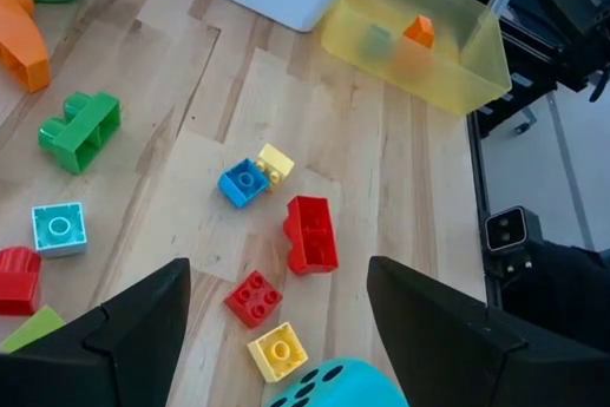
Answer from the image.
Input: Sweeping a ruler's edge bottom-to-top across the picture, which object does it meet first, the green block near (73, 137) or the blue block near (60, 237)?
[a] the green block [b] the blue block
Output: [b]
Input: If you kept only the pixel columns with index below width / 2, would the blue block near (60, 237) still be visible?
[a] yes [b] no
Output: [a]
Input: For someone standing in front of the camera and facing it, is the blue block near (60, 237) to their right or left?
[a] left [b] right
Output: [b]
